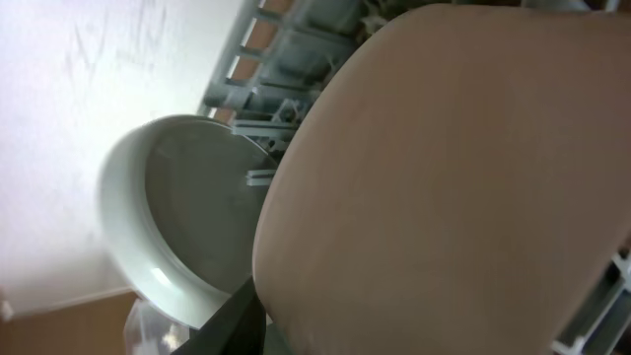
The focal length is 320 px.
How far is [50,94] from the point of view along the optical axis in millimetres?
414

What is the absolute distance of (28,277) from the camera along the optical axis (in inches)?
32.87

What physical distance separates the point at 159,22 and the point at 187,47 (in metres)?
0.050

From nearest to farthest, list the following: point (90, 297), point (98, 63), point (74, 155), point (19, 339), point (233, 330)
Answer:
point (233, 330)
point (98, 63)
point (74, 155)
point (19, 339)
point (90, 297)

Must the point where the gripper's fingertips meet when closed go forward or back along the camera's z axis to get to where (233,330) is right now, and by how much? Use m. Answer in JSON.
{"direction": "back", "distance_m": 0.031}

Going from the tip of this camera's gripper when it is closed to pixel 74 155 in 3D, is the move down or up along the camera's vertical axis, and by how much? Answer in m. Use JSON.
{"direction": "up", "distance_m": 0.071}

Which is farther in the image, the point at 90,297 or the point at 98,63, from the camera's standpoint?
the point at 90,297

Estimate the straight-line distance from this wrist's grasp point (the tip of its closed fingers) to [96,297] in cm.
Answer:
134.0

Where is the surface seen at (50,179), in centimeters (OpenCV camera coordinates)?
(-45.8, 0.5, 55.4)

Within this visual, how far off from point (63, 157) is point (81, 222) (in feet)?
0.823

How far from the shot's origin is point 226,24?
419 mm

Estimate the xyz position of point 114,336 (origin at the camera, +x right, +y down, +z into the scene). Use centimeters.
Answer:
(-67.1, 54.2, 107.5)

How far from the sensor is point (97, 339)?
1044mm

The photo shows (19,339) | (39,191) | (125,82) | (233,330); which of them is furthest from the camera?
(19,339)

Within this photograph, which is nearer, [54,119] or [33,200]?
[54,119]

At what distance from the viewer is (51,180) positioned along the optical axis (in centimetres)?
55.8

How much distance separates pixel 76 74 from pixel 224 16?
0.665 feet

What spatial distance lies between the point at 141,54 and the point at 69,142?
20.7cm

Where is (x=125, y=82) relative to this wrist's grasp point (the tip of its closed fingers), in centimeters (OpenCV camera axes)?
(-25.9, -16.6, 34.6)

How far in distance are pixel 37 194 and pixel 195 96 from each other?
0.357 m

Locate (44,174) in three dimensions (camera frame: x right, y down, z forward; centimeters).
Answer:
(-45.4, -0.5, 53.7)

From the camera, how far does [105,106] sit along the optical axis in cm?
46.3

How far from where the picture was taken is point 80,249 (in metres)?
0.814

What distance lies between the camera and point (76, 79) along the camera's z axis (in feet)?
1.345

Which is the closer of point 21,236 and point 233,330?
point 233,330

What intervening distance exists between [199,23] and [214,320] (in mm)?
427

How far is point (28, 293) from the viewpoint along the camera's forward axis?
3.002ft
